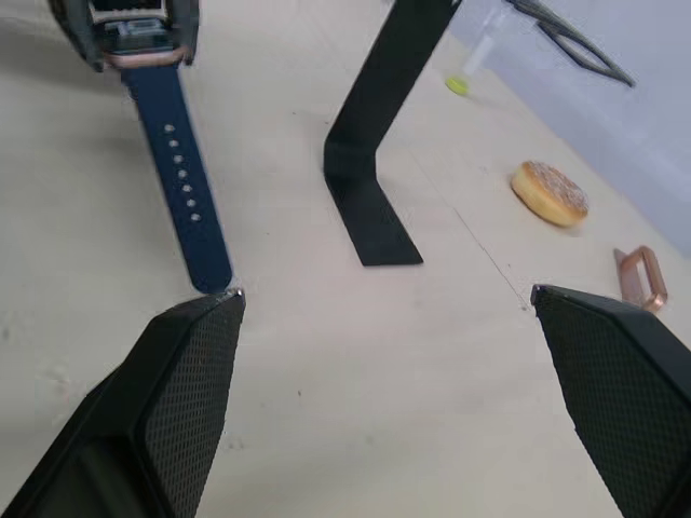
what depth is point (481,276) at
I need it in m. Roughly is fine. 0.34 m
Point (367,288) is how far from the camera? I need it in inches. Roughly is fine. 11 in
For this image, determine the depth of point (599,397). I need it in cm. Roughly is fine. 8 cm
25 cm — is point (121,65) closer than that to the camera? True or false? true
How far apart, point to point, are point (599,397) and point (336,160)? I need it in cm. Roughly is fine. 30 cm
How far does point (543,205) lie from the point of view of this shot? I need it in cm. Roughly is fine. 46 cm
